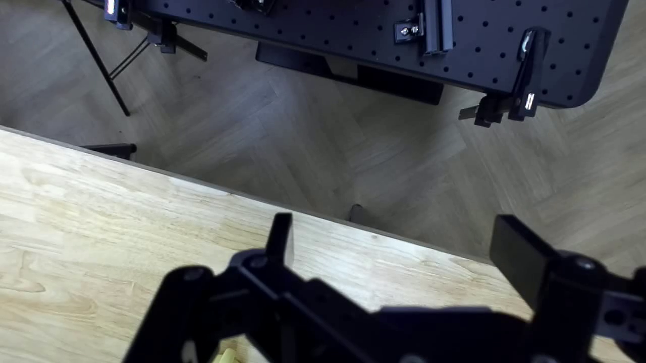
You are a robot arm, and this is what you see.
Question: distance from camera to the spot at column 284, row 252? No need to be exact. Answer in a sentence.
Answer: From the lens, the spot at column 284, row 252 is about 5 inches away.

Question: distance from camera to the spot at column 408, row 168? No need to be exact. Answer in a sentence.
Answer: From the lens, the spot at column 408, row 168 is about 49 inches away.

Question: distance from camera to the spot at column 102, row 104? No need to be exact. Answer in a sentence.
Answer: From the lens, the spot at column 102, row 104 is about 52 inches away.

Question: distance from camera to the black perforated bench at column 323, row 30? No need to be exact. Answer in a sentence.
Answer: From the lens, the black perforated bench at column 323, row 30 is about 20 inches away.

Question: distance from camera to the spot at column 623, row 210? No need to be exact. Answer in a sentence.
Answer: From the lens, the spot at column 623, row 210 is about 47 inches away.

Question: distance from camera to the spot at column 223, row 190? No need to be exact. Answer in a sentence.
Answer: From the lens, the spot at column 223, row 190 is about 23 inches away.

